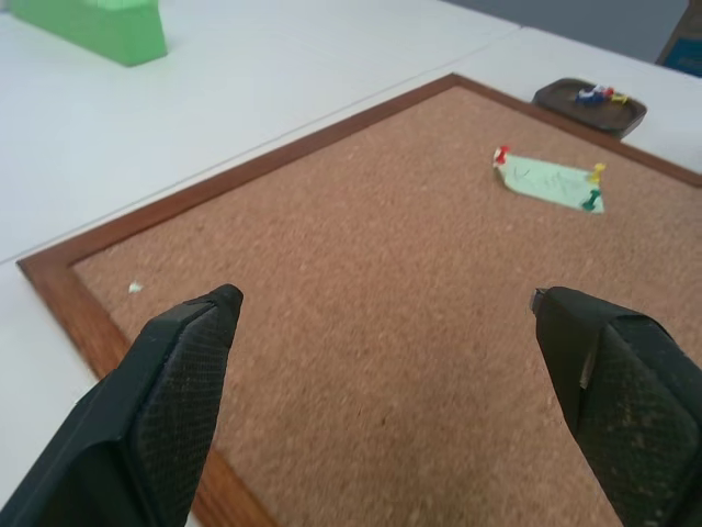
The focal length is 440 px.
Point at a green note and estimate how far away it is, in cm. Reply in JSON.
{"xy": [550, 181], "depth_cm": 30.4}
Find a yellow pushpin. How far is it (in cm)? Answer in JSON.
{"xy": [596, 176], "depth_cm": 30.7}
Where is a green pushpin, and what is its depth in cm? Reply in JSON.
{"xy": [588, 205], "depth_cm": 28.2}
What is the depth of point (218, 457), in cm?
15.8
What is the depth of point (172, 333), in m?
0.073
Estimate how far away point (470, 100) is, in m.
0.389
